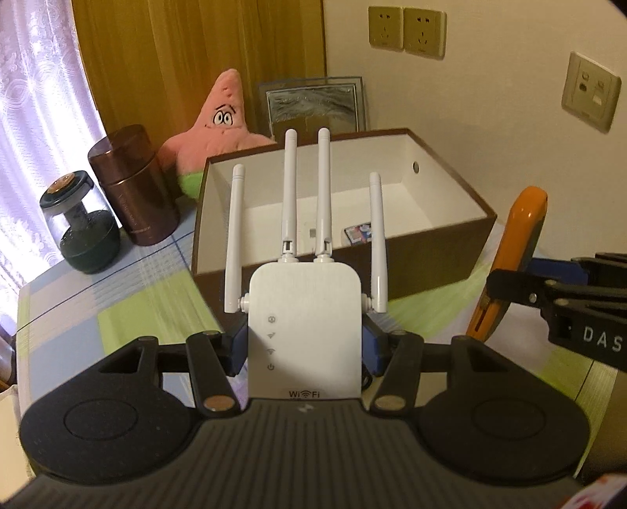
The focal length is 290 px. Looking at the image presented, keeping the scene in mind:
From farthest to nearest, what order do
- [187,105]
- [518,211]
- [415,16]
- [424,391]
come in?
[187,105] > [415,16] > [424,391] > [518,211]

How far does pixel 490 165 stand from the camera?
412 mm

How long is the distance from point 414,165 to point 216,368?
0.475 m

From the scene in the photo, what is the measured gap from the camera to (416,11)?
1.138 feet

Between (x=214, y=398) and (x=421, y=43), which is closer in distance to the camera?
(x=214, y=398)

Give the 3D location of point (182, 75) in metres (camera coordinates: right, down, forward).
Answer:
(-0.224, -0.316, 0.427)

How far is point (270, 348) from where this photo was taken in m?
0.128

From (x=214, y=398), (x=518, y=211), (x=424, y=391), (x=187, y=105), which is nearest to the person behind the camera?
(x=214, y=398)

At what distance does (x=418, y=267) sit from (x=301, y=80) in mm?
438

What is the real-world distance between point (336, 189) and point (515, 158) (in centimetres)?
32.2

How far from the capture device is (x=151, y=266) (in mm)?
433

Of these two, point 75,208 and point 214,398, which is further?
point 75,208

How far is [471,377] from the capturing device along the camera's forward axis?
0.212 ft

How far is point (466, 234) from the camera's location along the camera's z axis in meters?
0.292

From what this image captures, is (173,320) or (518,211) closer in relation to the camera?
(518,211)

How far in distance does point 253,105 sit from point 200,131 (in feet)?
0.513

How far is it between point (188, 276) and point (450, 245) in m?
0.359

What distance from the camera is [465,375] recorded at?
66 millimetres

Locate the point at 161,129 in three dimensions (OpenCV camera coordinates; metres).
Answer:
(-0.267, -0.223, 0.461)

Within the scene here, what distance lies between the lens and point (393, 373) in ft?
0.246

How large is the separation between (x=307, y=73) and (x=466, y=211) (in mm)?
474

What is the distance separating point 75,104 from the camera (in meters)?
0.846

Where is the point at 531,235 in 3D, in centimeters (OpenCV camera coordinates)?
(13.3, -0.9, 13.5)
